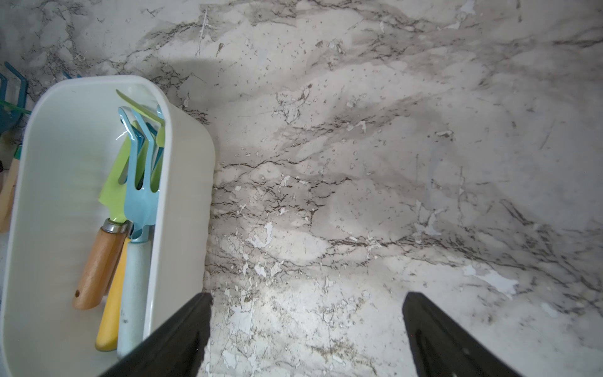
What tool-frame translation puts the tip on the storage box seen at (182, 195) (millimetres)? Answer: left 90, up 13, forward 75
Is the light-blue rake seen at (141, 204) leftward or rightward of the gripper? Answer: left
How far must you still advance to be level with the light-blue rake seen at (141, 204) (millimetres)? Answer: 109
